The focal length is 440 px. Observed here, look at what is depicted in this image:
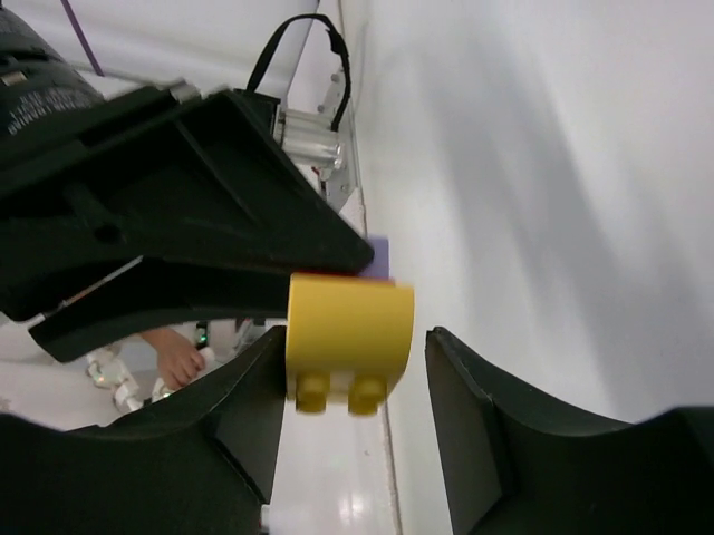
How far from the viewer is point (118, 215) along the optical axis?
12.9cm

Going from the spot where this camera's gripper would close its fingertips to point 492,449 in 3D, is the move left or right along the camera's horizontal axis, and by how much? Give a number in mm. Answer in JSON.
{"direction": "right", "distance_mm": 25}

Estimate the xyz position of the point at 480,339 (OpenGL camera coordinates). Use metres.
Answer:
(0.077, -0.045, -0.295)

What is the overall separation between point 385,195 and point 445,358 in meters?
0.349

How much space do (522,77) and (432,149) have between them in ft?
0.352

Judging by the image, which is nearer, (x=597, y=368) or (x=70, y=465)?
(x=70, y=465)

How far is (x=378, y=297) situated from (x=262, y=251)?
4.2 cm

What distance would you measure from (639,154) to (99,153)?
21.9cm

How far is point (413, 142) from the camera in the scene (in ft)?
1.323

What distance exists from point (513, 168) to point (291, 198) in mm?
178

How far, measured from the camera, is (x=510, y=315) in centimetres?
27.0

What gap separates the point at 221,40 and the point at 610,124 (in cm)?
80.9

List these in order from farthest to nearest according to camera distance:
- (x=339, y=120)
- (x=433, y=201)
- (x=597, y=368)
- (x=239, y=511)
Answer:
(x=339, y=120) > (x=433, y=201) > (x=597, y=368) > (x=239, y=511)

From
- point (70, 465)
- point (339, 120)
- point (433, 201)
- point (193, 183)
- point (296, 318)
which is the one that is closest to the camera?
point (70, 465)

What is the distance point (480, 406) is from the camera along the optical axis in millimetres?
83

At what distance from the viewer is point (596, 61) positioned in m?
0.225

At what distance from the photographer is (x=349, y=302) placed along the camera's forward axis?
121 mm

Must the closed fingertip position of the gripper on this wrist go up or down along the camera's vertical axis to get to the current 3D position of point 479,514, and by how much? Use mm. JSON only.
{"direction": "down", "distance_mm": 25}

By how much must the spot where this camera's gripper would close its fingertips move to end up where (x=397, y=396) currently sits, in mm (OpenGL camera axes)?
(32, -89, -245)

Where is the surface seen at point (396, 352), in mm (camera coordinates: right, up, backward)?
(9, -22, -121)

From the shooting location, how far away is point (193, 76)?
0.884 metres

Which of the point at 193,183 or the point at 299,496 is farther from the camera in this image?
the point at 299,496

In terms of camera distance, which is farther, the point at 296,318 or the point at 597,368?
the point at 597,368

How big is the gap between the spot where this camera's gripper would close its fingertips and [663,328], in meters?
0.135

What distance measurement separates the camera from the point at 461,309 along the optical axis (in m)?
0.317

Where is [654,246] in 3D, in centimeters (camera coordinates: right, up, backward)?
(12.7, 1.2, -19.1)

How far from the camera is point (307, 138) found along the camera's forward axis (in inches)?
21.24
